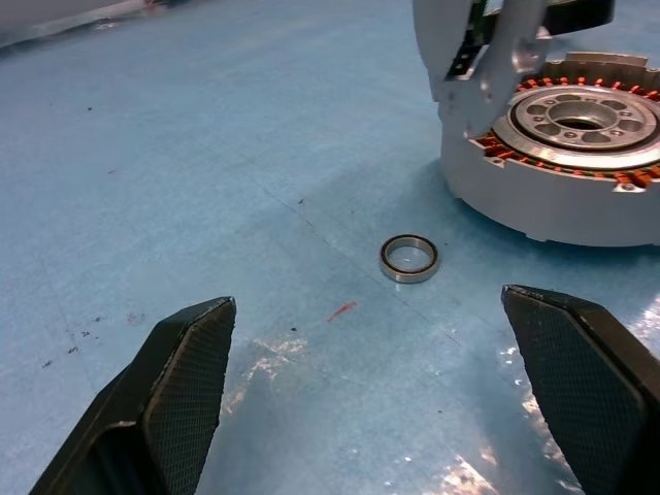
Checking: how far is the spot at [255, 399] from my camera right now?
4.5 inches
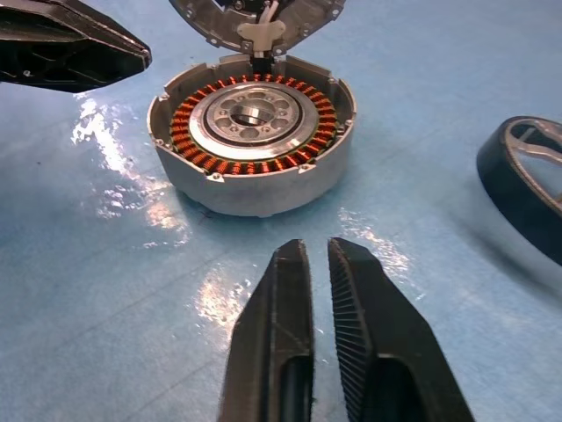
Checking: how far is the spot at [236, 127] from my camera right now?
6.3 inches
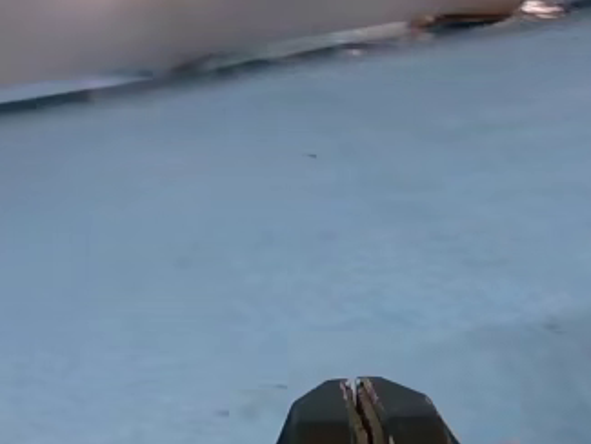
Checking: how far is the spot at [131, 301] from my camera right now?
12.9 inches
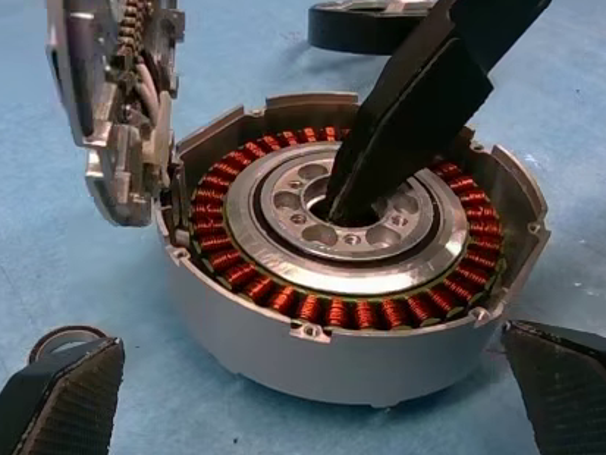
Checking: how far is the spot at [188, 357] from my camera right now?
5.7 inches
